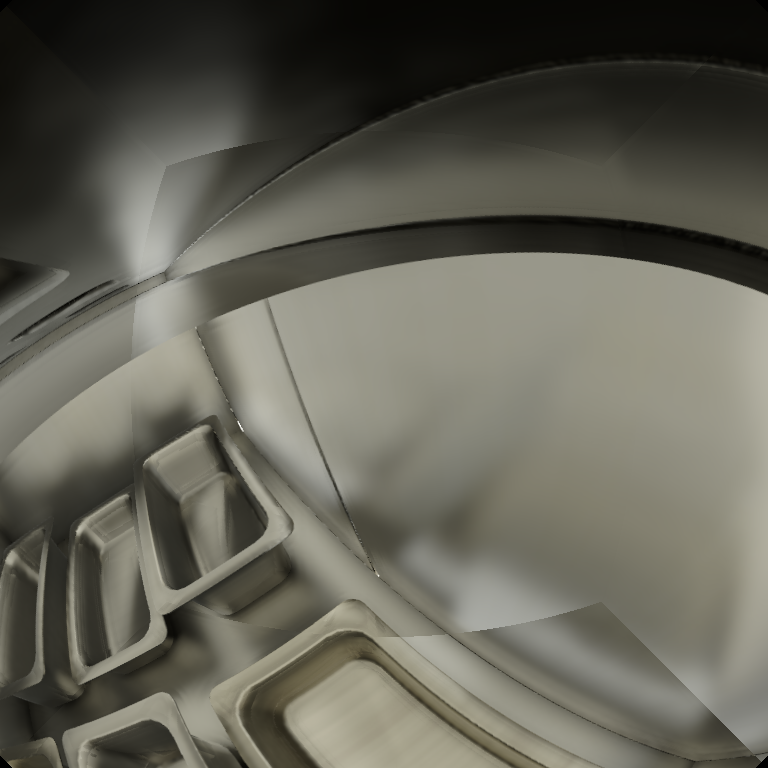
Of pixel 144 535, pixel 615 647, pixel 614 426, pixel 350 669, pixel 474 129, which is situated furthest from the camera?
pixel 144 535

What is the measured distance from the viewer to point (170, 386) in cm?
50.8

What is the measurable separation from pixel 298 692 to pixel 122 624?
288mm

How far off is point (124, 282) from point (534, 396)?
34.9 cm

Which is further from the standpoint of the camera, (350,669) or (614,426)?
(350,669)

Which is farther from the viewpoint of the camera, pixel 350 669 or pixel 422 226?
pixel 350 669

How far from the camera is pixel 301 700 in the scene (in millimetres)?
193

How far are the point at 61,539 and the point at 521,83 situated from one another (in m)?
0.850

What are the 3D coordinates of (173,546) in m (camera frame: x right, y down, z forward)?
(-0.273, 0.210, 0.318)

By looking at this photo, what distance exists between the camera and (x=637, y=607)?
6.4 centimetres

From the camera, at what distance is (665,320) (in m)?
0.039

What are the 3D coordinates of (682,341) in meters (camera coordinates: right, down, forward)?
(0.051, -0.007, 0.038)

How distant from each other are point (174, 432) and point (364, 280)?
60.5cm

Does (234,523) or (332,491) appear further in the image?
(234,523)

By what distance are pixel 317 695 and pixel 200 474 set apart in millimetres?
411

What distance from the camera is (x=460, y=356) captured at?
8.2cm

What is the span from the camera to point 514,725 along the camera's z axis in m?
0.117

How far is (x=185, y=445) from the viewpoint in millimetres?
464

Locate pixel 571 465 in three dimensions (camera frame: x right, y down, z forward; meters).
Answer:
(0.046, 0.020, 0.069)

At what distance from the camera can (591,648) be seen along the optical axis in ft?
0.295

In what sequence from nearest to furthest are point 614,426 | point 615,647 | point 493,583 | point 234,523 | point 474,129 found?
point 474,129 → point 614,426 → point 615,647 → point 493,583 → point 234,523

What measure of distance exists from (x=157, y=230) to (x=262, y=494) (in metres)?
0.306

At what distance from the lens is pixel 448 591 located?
17.9 centimetres
